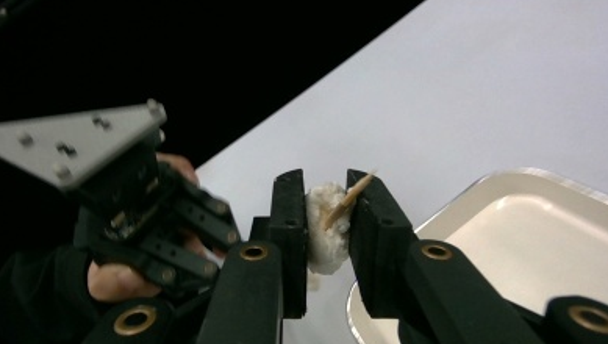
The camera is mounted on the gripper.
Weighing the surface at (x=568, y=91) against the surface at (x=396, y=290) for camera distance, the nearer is the surface at (x=396, y=290).
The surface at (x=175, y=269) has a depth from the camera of 0.179 m.
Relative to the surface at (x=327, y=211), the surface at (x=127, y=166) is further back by 0.071 m.
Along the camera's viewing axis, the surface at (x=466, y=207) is 0.225 m out.
